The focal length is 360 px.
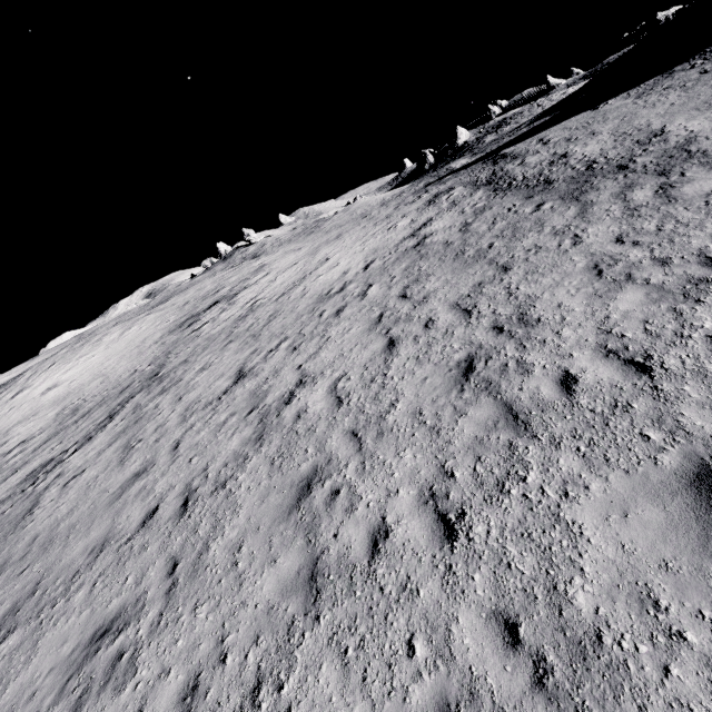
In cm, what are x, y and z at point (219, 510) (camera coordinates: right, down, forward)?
(-281, 317, 733)

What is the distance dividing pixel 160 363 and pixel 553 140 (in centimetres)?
2455

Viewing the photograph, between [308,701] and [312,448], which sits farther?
[312,448]

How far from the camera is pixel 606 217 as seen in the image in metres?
10.3

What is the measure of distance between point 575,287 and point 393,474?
20.1 feet

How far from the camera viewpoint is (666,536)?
13.0 ft

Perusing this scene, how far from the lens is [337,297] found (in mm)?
14414

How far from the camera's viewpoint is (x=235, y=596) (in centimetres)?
560

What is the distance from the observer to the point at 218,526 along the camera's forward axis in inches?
274

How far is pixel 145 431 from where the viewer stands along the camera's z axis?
38.9ft

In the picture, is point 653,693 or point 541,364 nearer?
point 653,693

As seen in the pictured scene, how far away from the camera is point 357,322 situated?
11.8 meters

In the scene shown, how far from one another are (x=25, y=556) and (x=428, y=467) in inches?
411

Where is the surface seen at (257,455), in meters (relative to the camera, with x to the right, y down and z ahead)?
(-2.29, 2.31, 8.27)

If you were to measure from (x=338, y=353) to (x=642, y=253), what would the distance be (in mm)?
7864

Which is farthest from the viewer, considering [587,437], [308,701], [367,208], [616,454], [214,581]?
[367,208]

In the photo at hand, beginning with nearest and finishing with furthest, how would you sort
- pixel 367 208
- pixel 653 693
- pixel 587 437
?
1. pixel 653 693
2. pixel 587 437
3. pixel 367 208

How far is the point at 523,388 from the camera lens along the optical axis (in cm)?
652

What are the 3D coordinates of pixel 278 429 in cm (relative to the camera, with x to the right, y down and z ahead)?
(-190, 181, 873)

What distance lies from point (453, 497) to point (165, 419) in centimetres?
1021

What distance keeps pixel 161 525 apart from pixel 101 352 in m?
19.1

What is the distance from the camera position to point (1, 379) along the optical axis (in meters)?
34.4

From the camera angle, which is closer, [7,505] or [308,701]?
[308,701]
